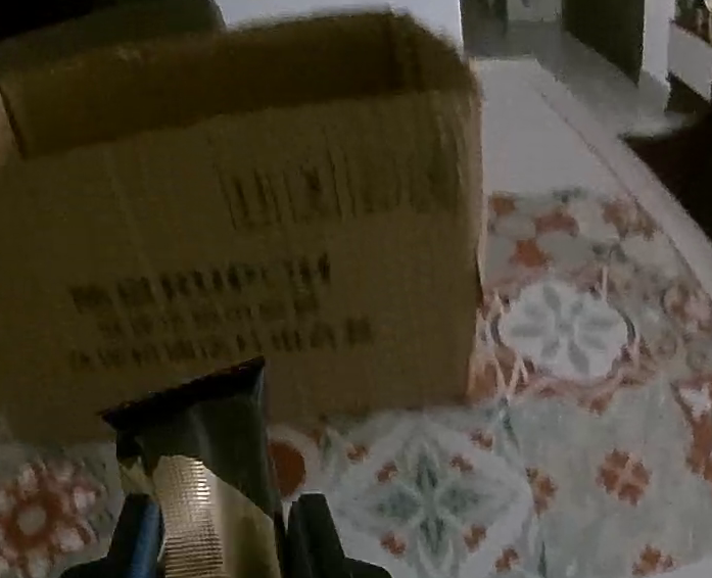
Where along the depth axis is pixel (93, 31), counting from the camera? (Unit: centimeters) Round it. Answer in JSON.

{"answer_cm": 67}

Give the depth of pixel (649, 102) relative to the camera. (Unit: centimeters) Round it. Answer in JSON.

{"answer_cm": 243}

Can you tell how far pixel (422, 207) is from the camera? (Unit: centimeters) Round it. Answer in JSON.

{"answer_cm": 23}

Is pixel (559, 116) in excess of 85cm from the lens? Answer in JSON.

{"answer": false}

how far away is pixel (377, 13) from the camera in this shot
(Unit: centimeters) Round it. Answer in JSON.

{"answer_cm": 32}

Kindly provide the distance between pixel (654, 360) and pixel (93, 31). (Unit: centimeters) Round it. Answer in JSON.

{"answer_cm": 69}

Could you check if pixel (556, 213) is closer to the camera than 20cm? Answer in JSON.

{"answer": false}

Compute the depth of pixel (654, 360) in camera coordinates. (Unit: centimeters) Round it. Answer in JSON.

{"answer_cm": 31}

